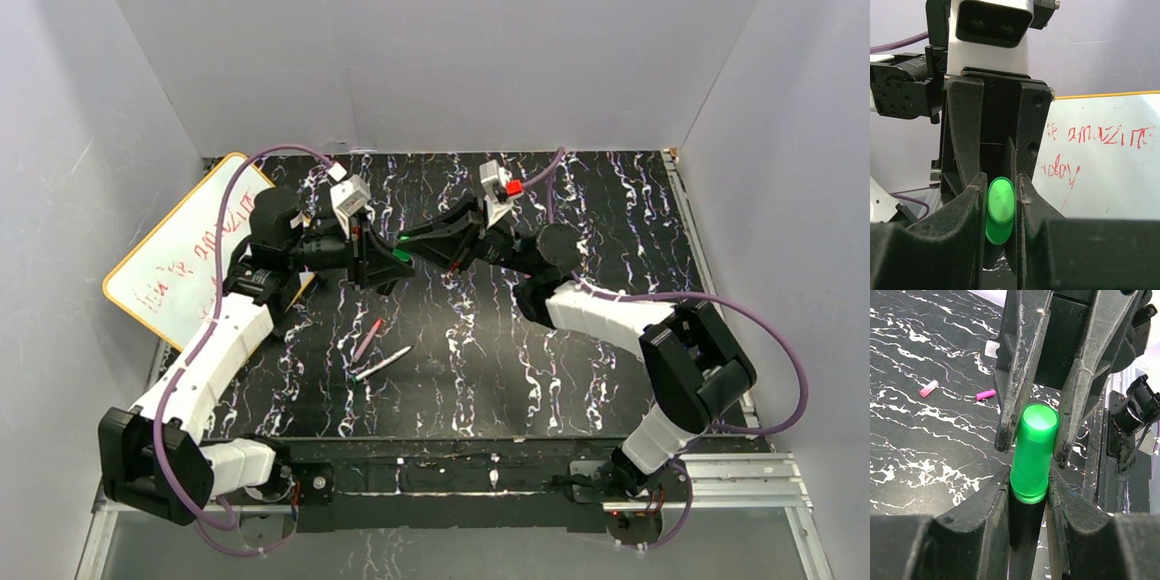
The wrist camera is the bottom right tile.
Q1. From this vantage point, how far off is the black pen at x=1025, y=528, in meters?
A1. Somewhere near 0.123m.

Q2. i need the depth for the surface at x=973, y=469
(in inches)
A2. About 17.3in from the camera.

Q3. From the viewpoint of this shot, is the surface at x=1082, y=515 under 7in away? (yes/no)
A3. Yes.

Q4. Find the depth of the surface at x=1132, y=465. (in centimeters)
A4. Looks like 55.2cm.

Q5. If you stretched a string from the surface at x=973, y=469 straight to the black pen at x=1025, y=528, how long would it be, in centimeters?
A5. My estimate is 32.6cm.

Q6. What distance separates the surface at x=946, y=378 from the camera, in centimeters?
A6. 52.1cm, roughly.

